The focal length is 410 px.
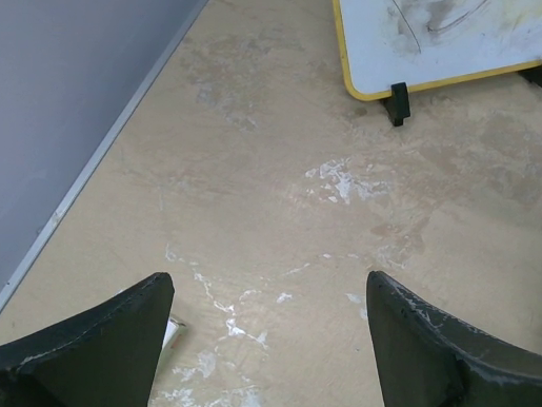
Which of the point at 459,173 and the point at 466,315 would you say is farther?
the point at 459,173

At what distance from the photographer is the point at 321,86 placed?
41.2 centimetres

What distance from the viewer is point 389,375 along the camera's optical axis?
4.47 inches

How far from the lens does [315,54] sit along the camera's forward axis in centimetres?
42.5

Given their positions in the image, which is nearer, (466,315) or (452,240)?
(466,315)

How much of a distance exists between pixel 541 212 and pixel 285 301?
241 millimetres

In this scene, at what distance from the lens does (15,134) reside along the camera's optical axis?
1.123 feet

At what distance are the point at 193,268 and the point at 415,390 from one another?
0.29 metres

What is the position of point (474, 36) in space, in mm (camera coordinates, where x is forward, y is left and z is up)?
(363, -184, 151)

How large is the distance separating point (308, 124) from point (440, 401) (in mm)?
342

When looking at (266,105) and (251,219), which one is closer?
(251,219)

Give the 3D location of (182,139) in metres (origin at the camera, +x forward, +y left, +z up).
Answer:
(0.404, 0.086, 0.062)

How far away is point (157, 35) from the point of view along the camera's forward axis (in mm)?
446

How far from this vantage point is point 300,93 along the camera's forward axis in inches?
16.19

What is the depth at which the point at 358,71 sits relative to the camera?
1.190ft

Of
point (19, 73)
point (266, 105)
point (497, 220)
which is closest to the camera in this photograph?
point (19, 73)

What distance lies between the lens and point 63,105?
0.38m

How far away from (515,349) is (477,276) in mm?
292

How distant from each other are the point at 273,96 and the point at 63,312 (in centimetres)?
27.6

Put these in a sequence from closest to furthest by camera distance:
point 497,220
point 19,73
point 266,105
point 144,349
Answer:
point 144,349
point 19,73
point 497,220
point 266,105

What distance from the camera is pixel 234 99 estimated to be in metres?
0.41

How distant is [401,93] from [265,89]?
135mm

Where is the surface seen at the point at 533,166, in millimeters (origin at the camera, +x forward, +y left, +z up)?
(367, -243, 35)
